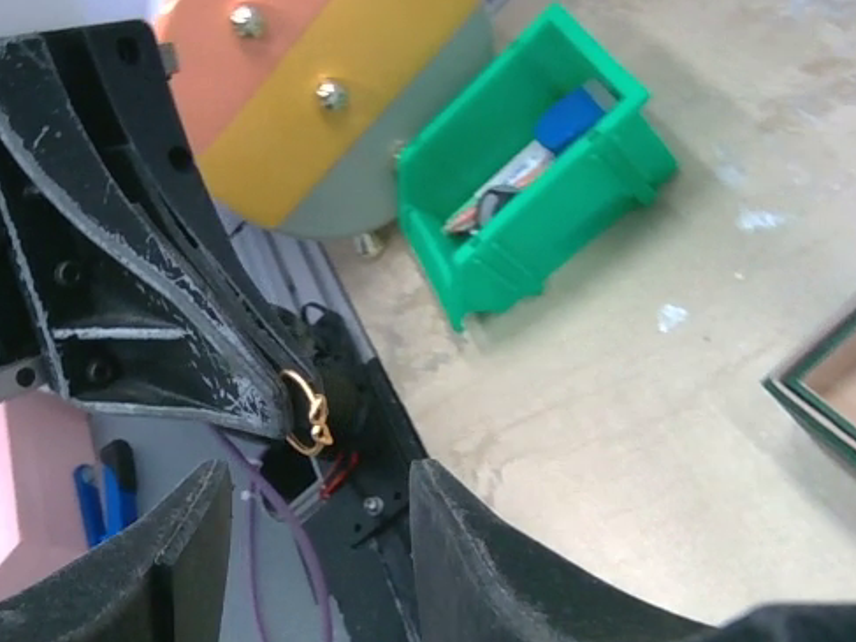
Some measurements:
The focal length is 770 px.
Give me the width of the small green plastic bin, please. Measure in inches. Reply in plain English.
roughly 6.9 inches

